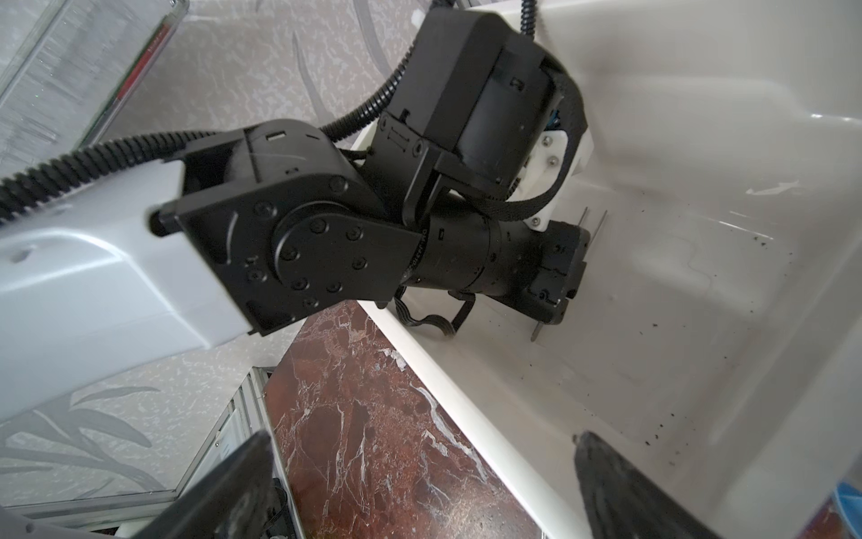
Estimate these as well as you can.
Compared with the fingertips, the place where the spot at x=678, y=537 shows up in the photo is lower.
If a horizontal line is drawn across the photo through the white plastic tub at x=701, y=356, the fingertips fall below it.
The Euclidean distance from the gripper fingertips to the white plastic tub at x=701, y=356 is 25 cm.
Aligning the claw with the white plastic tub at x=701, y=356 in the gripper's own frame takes 21 cm to the right and 7 cm down.
